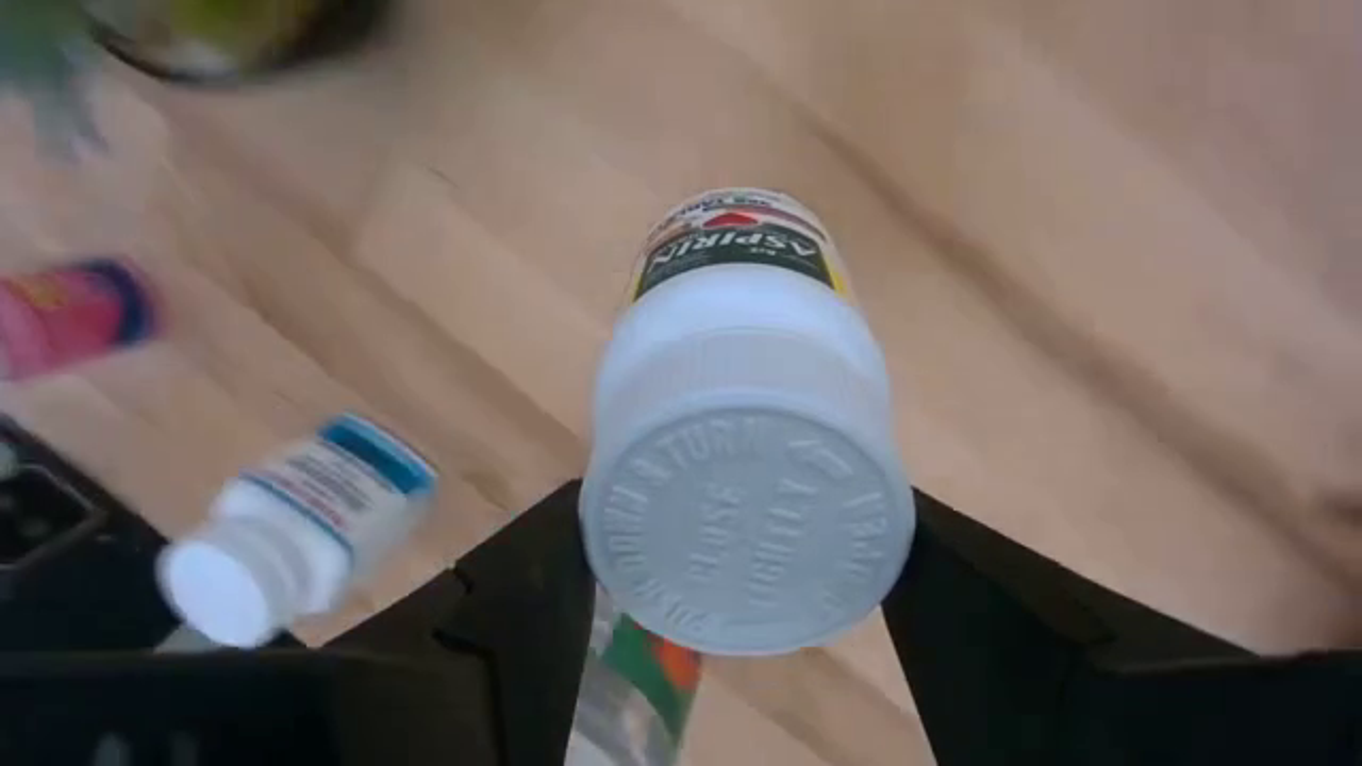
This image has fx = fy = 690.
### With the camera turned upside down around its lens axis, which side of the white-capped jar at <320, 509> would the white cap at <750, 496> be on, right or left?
left

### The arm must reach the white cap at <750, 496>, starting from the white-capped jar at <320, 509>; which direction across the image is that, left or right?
right

